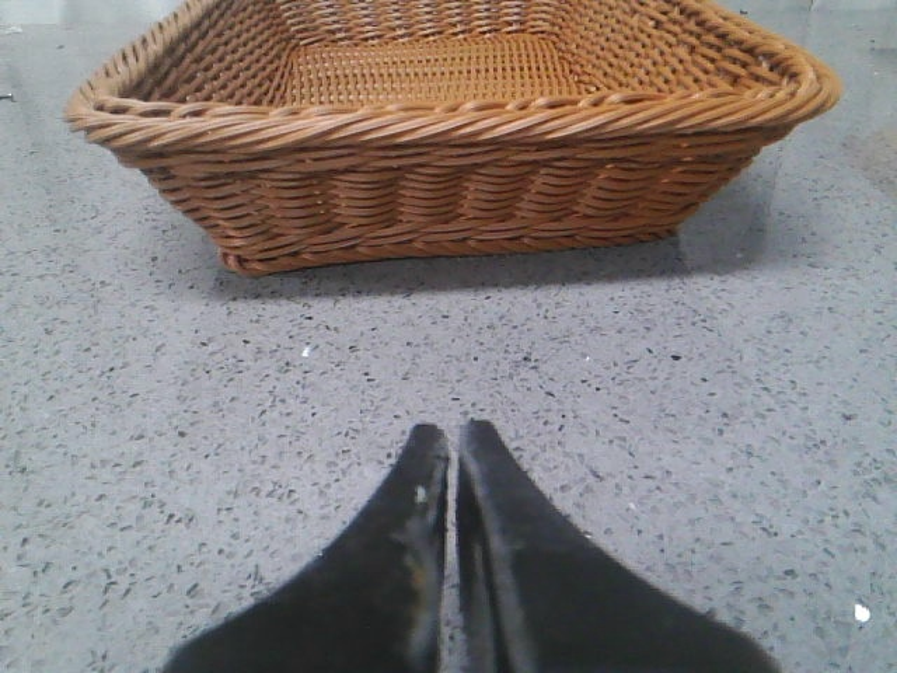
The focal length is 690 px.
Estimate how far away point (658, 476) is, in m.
0.173
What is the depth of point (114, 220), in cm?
29.0
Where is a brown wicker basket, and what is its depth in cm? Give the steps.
Location: (449, 168)
Opposite edges: (87, 137), (782, 137)
Span in the image = 782 - 87 = 695 px
Real span: about 20.4 cm
Distance = focal length * real span / span in the image = 690 * 20.4 / 695 = 20.3 cm
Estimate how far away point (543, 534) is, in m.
0.075
